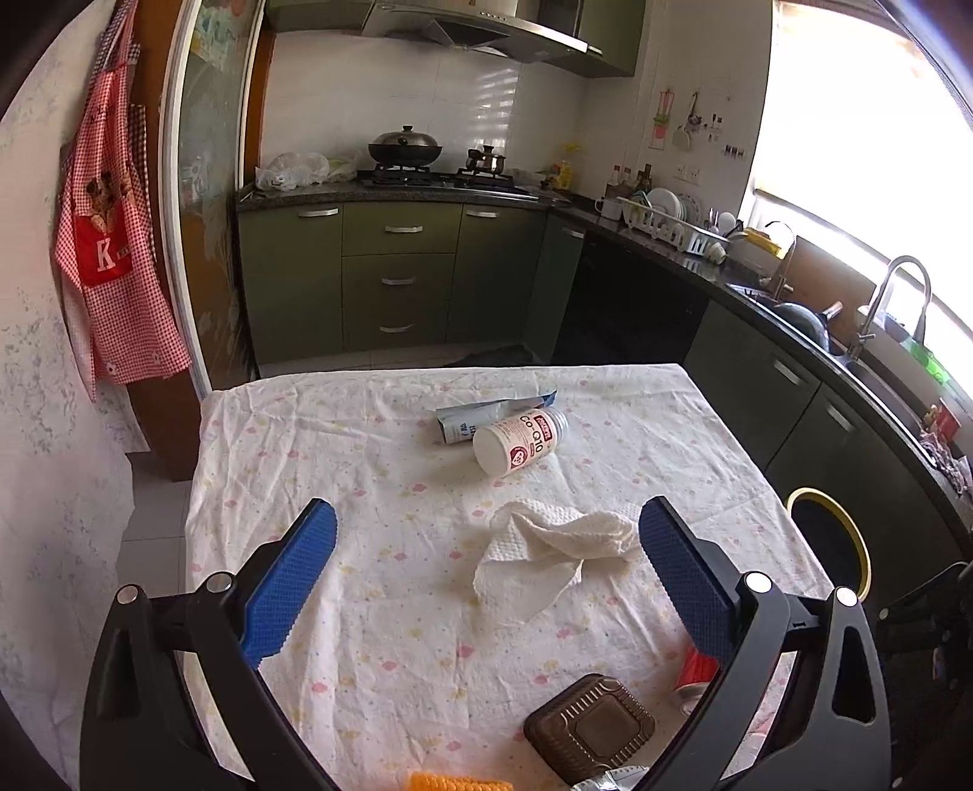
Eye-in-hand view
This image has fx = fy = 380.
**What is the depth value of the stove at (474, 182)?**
Approximately 1.48m.

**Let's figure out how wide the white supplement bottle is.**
Approximately 0.04m.

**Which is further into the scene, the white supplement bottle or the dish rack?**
The dish rack.

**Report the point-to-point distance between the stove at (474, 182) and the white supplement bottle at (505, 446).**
Approximately 1.56m.

